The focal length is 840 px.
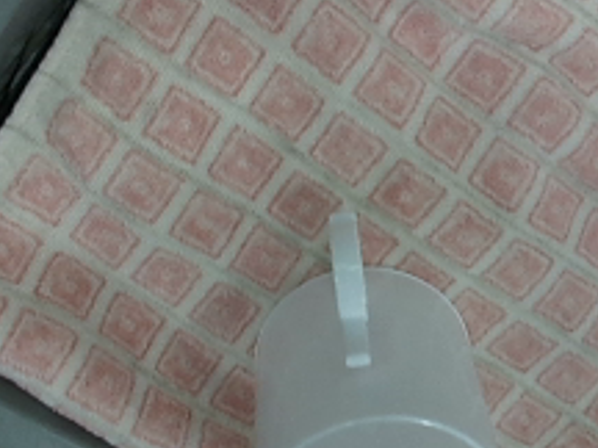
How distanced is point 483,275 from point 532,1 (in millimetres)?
84

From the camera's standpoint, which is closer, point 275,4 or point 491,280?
point 275,4

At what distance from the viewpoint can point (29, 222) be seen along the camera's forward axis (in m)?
0.260

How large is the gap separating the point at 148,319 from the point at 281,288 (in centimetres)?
4.4

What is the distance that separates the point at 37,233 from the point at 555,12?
6.54 inches

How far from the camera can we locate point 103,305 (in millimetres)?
271

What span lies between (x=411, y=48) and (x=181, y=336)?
11.7 cm

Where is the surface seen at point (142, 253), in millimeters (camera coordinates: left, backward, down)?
(48, -264, 9)

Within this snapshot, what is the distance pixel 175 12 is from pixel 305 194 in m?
0.065

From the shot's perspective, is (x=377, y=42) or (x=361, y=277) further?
(x=377, y=42)

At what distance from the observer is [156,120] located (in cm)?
24.8

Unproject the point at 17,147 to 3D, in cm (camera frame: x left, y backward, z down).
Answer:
(8.1, -25.3, -2.2)

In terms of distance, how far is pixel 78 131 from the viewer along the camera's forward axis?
248 millimetres

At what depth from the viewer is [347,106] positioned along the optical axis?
247 millimetres

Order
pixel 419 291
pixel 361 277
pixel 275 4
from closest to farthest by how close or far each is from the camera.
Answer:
1. pixel 361 277
2. pixel 275 4
3. pixel 419 291

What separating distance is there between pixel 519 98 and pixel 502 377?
0.320ft

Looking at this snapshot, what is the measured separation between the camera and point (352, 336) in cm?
21.6

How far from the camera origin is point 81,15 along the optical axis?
239 mm

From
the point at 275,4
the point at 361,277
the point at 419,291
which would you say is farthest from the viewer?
the point at 419,291

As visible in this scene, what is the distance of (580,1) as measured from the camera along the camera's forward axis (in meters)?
0.238

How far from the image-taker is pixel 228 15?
0.243m

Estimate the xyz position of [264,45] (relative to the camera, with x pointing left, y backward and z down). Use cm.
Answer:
(1.0, -24.5, -5.1)
